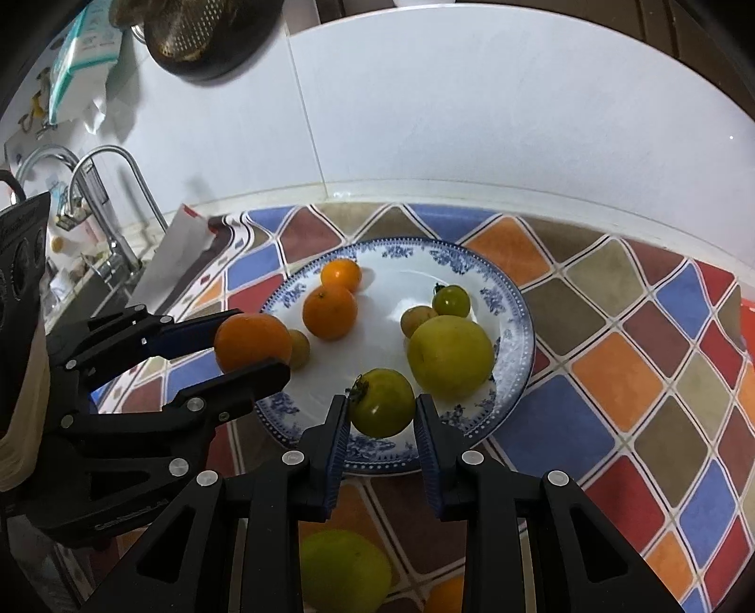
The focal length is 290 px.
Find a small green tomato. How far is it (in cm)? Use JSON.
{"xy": [452, 300], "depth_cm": 20.4}
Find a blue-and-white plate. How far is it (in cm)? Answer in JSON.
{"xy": [515, 302], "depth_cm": 20.6}
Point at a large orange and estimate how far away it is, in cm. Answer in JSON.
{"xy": [253, 342], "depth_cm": 13.0}
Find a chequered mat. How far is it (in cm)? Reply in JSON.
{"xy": [614, 368], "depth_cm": 16.6}
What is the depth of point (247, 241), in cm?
36.5
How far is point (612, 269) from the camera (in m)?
0.209
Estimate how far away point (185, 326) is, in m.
0.129
